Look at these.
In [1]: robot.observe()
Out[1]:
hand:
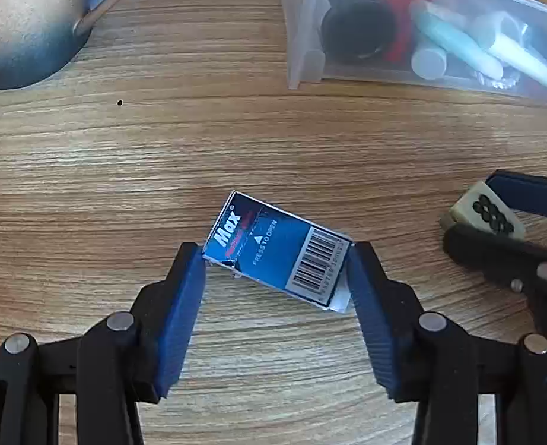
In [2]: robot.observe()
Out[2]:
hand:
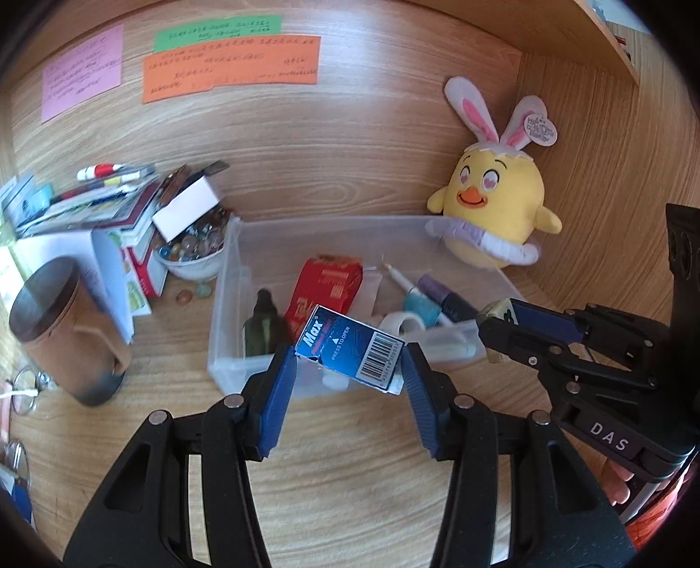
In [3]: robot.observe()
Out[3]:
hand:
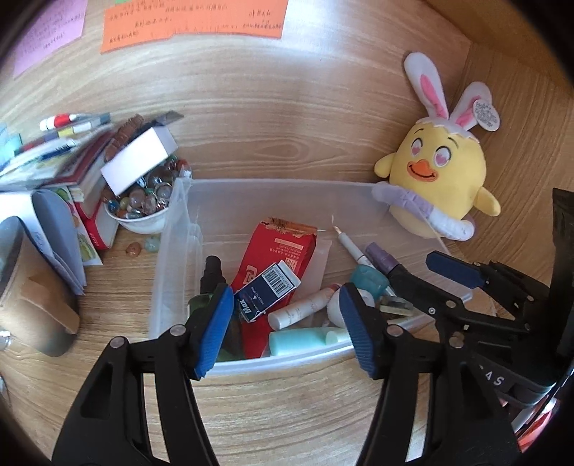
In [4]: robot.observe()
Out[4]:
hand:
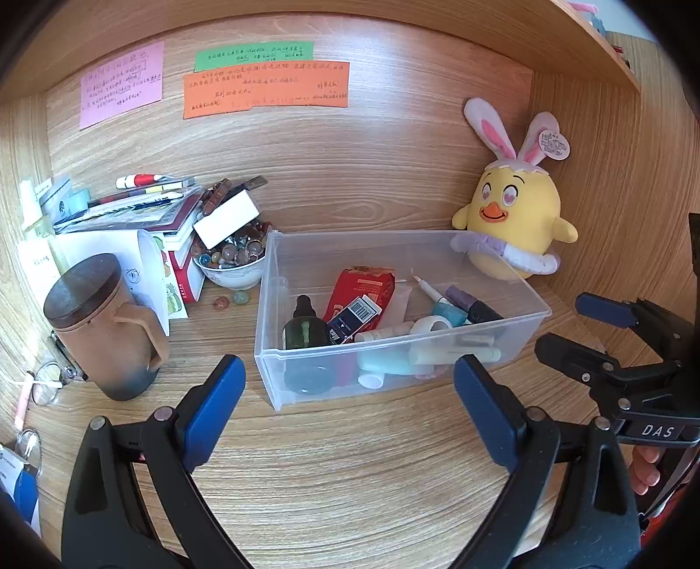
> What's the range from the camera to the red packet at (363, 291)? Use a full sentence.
Looking through the camera, the red packet at (363, 291) is about 26.6 centimetres away.
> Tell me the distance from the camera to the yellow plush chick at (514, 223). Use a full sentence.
Measured from the camera, the yellow plush chick at (514, 223) is 29.6 centimetres away.
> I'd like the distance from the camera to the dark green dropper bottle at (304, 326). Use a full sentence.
The image puts the dark green dropper bottle at (304, 326) at a depth of 23.3 centimetres.
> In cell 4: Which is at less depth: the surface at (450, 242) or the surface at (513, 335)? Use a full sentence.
For the surface at (450, 242) versus the surface at (513, 335), closer to the camera is the surface at (513, 335).
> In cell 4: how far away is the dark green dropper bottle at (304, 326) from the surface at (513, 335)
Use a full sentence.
Between the surface at (513, 335) and the dark green dropper bottle at (304, 326), the distance is 19.1 centimetres.
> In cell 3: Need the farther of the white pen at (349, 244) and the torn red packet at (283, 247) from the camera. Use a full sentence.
Seen from the camera, of the white pen at (349, 244) and the torn red packet at (283, 247) the further one is the white pen.
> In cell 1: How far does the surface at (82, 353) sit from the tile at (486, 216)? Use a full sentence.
The straight-line distance between the tile at (486, 216) and the surface at (82, 353) is 15.1 centimetres.
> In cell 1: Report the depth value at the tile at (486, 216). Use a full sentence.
From where the picture was taken, the tile at (486, 216) is about 13.7 centimetres away.
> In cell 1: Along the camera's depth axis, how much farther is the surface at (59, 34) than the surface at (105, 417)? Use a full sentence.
Seen from the camera, the surface at (59, 34) lies further off than the surface at (105, 417) by about 9.8 centimetres.
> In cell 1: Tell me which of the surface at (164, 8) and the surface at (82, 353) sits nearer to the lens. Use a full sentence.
Weighing the surface at (164, 8) against the surface at (82, 353) for camera distance, the nearer is the surface at (82, 353).
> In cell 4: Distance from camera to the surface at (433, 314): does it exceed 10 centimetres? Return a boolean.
true
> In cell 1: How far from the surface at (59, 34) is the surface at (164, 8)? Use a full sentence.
The distance from the surface at (164, 8) to the surface at (59, 34) is 8.5 centimetres.
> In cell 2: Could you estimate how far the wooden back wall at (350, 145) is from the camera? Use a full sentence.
From the lens, the wooden back wall at (350, 145) is about 31.9 centimetres away.
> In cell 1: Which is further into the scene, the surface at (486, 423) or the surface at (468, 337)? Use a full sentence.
Of the surface at (486, 423) and the surface at (468, 337), the more distant from the viewpoint is the surface at (486, 423).
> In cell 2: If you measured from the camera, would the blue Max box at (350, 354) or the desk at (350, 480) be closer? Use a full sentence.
Of the two, the blue Max box at (350, 354) and the desk at (350, 480), the one nearest the camera is the blue Max box.
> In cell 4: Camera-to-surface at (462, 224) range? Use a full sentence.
The depth of the surface at (462, 224) is 40.6 centimetres.
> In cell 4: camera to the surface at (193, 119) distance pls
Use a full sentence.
Judging by eye, the surface at (193, 119) is 24.7 centimetres from the camera.
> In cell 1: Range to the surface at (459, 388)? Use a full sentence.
The range from the camera to the surface at (459, 388) is 6.0 centimetres.
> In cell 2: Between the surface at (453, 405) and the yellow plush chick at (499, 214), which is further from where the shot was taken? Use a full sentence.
Ranking the yellow plush chick at (499, 214) and the surface at (453, 405) by depth, the farther comes out as the yellow plush chick at (499, 214).
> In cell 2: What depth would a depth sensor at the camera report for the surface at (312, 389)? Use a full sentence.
Judging by eye, the surface at (312, 389) is 19.4 centimetres from the camera.
